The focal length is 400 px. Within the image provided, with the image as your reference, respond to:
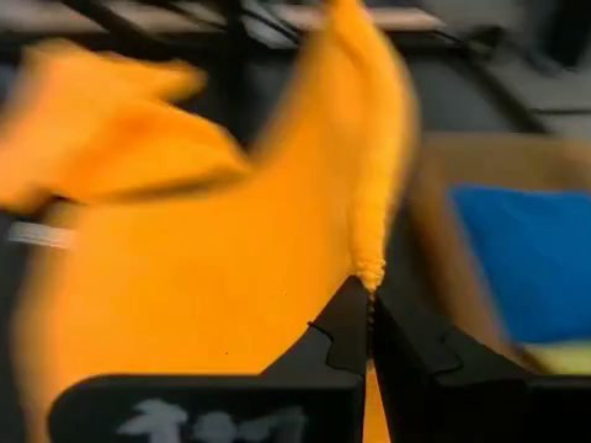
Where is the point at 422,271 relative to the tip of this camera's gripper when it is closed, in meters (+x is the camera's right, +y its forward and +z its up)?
(0.094, 0.236, -0.025)

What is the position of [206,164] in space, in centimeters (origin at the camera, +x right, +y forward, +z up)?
(-9.1, 42.1, 5.9)

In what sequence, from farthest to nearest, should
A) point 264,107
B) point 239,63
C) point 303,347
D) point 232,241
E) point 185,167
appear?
point 239,63
point 264,107
point 185,167
point 232,241
point 303,347

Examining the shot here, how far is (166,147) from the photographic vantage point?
0.432 meters

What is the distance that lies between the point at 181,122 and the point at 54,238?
17.5cm

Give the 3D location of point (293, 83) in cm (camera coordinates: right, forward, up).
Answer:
(-0.1, 55.4, 19.2)

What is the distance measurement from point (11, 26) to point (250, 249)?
1.693ft

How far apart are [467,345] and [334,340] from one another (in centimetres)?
2.2

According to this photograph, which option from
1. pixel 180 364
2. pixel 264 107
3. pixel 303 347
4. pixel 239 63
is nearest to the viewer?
pixel 303 347

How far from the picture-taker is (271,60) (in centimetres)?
59.4

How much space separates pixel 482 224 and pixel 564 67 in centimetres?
281.4

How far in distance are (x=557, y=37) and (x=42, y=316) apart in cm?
298.5

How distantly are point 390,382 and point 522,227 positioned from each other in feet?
1.008

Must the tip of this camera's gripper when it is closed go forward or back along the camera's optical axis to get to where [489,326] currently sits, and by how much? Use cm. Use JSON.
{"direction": "forward", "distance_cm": 13.3}

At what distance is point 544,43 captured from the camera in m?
2.405

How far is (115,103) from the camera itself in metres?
0.440

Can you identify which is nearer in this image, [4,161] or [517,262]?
[517,262]

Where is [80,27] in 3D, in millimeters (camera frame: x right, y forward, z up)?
(-304, 589, 276)

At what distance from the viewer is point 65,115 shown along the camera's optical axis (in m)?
0.425

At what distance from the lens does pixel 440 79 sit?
58.1 cm

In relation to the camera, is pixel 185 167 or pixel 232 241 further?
pixel 185 167

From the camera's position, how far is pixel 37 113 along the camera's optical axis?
16.75 inches

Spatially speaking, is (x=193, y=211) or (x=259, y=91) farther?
(x=259, y=91)

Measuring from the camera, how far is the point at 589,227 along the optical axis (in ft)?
1.071

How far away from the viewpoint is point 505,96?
53.7 cm

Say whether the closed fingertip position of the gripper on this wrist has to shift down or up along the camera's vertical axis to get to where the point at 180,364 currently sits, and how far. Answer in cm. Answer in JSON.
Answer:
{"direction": "down", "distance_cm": 8.1}

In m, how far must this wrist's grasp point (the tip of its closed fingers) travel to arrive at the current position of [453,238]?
0.221
